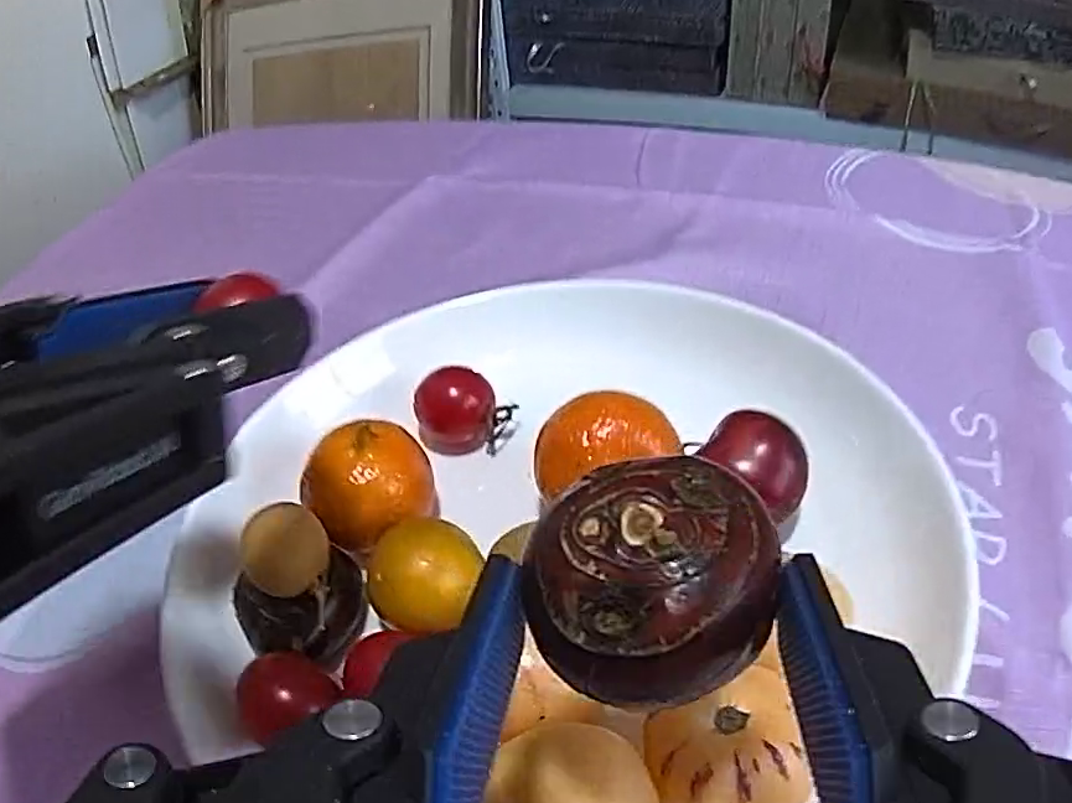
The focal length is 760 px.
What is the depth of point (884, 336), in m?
0.347
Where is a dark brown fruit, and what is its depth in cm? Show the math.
Location: (648, 576)
Edge pixels: (523, 582), (776, 582)
Size in pixels = 776 − 523 = 253 px
True size ≈ 3.9 cm
Depth = focal length × true size / size in pixels = 760 × 3.9 / 253 = 11.7 cm
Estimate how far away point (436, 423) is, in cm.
27.5
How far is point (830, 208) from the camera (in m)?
0.442
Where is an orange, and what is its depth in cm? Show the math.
Location: (607, 425)
Edge pixels: (535, 458), (662, 412)
Size in pixels = √((662 − 535)² + (458 − 412)²) = 135 px
True size ≈ 4.2 cm
Depth = focal length × true size / size in pixels = 760 × 4.2 / 135 = 23.6 cm
